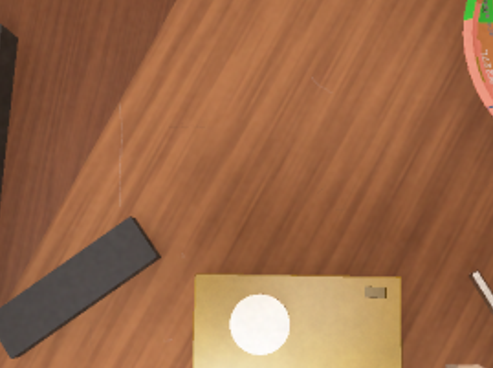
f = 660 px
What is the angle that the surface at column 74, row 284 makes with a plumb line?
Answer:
90°.
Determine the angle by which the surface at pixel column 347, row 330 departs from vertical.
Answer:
90°.
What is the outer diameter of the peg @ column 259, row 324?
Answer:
3 cm.
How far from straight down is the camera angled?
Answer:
11°.
